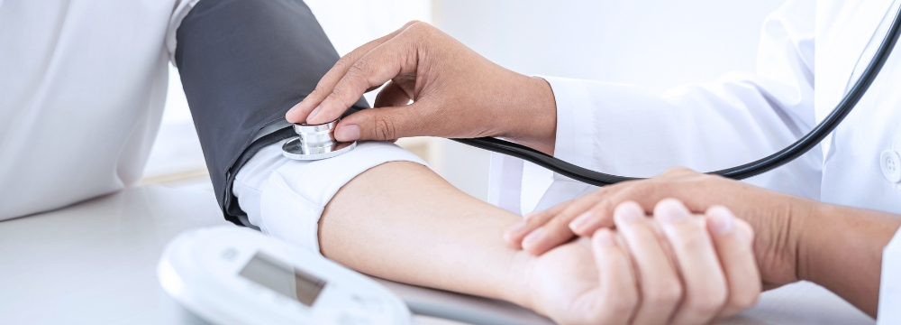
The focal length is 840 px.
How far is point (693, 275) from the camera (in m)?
0.344
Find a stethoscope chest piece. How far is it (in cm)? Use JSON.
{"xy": [315, 143], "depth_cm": 51.5}
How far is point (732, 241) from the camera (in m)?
0.344
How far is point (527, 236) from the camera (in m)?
0.407
